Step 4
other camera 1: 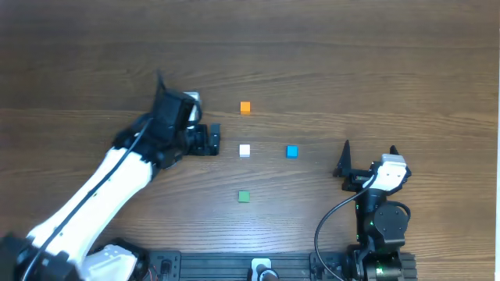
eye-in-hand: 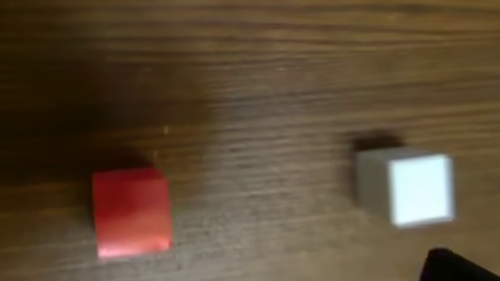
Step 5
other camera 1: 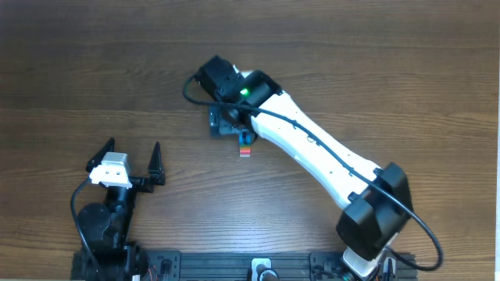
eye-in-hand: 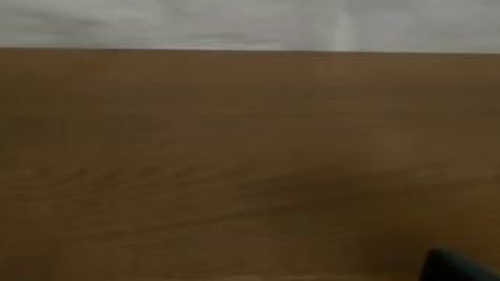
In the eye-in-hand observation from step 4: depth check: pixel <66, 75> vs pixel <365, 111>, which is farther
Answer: Pixel <365, 111>
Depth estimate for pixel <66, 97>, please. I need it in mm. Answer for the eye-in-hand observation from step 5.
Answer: ~489 millimetres
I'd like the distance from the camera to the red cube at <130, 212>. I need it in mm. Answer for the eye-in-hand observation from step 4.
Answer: ~162 millimetres
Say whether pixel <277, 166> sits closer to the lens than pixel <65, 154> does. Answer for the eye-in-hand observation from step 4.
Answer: No
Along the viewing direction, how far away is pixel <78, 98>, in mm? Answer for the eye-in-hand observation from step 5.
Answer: ~488 millimetres
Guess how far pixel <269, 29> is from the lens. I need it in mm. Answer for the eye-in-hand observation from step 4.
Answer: ~199 millimetres
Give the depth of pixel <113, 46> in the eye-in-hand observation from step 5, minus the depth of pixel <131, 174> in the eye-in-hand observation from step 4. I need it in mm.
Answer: 435 millimetres
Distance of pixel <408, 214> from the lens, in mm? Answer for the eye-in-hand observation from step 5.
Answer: ~401 millimetres
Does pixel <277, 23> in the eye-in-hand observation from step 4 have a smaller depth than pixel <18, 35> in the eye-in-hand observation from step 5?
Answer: Yes
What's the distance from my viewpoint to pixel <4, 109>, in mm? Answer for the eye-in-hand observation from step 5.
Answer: ~453 millimetres
